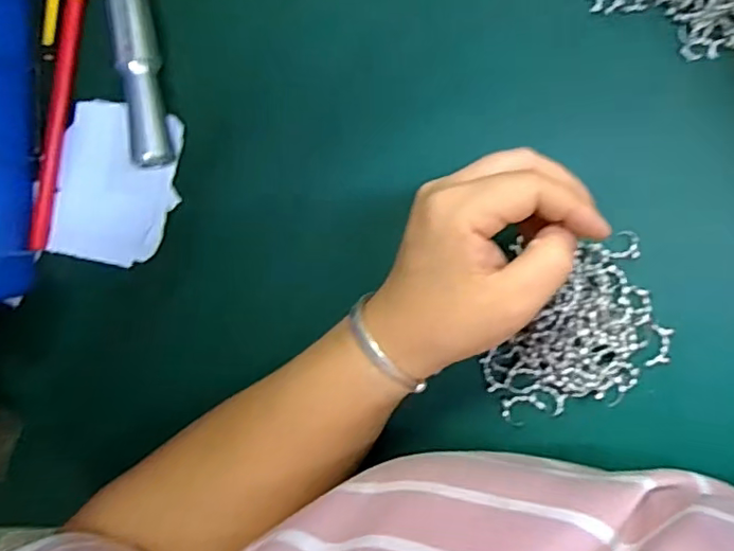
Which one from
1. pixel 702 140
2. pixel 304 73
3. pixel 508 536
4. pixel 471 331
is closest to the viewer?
pixel 508 536

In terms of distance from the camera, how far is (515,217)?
0.24 metres

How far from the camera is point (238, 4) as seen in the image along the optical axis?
343 mm

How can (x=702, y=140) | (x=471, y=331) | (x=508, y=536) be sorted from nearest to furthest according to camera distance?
(x=508, y=536), (x=471, y=331), (x=702, y=140)

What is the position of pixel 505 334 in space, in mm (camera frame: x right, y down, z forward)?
(58, 23, 243)

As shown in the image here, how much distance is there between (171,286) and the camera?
386 mm

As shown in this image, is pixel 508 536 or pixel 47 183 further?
pixel 47 183

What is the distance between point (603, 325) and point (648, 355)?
3.1 centimetres

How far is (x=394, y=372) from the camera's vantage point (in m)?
0.27

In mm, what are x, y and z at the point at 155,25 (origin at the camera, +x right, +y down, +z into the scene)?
(-124, -148, 343)

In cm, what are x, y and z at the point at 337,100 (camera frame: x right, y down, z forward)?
(-1.7, -11.0, 35.8)

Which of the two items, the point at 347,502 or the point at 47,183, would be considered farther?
the point at 47,183

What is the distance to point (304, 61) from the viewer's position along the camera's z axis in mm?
354

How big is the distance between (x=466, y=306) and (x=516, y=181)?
5.5 centimetres

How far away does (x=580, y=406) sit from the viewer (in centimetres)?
31.1

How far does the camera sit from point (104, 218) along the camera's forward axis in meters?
0.36

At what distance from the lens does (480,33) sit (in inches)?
12.84

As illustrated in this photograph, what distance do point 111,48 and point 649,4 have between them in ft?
0.99

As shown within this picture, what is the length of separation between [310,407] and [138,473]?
104 mm

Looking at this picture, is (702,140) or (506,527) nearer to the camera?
(506,527)

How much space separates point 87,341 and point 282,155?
16.4cm

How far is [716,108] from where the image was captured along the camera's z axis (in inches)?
11.40

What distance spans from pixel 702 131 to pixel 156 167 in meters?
0.31
